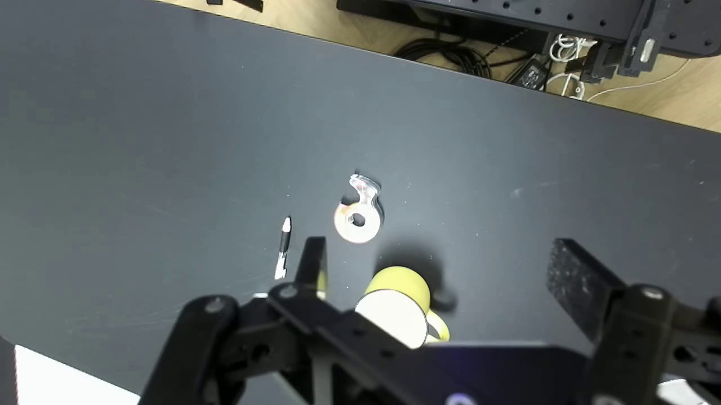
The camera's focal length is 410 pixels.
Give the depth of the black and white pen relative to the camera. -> roughly 0.62 m
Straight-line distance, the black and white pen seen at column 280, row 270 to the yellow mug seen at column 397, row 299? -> roughly 0.21 m
